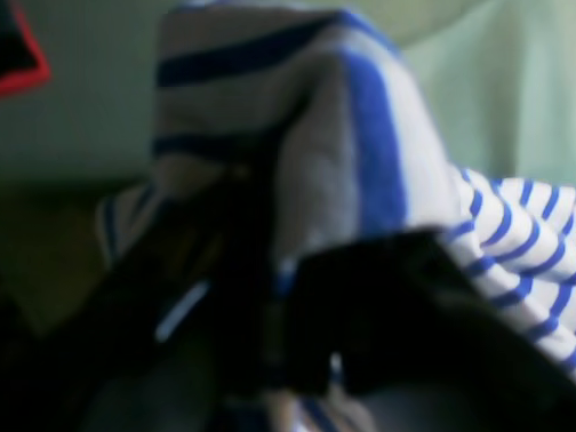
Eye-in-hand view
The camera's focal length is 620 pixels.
Input: What is the distance between pixel [481, 124] and pixel [24, 80], measured point to point? [inches] Don't use digits.
Output: Ten inches
Input: How far back from the lens is pixel [24, 80]? [inches] Don't use digits.
Output: Ten inches
Input: Does pixel [94, 72] fall at a range of less than 6 inches from the camera?
Output: Nope
Input: what depth is pixel [78, 192] at
[inches] Don't use digits.
Output: Ten inches
Input: Which of pixel [121, 95] or pixel [342, 2] is the shorter distance from the camera?
Output: Pixel [121, 95]
